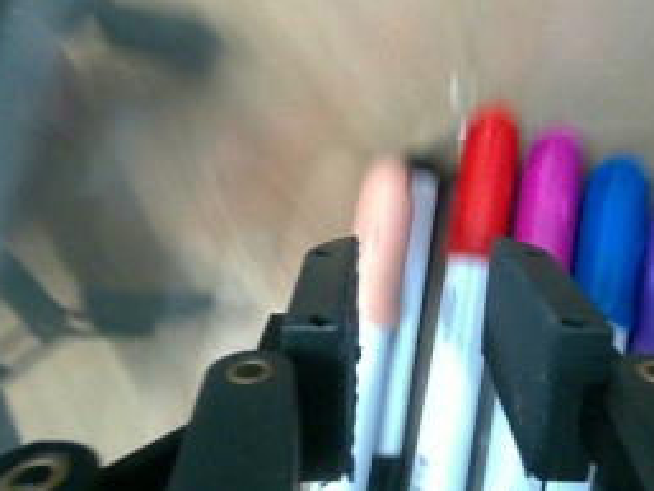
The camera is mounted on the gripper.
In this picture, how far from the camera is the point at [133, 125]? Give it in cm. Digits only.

23.5

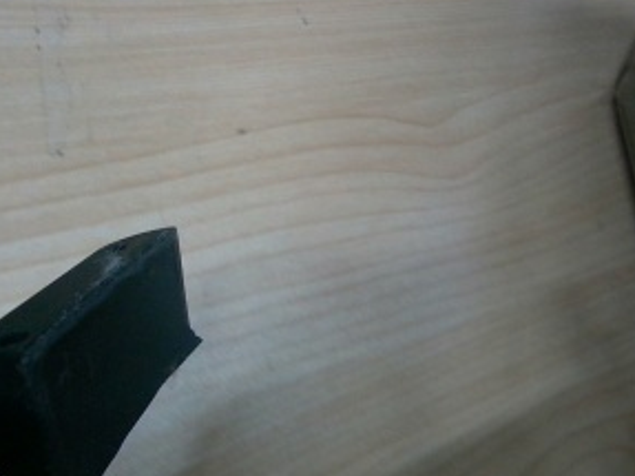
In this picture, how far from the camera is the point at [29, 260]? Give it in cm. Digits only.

13.7

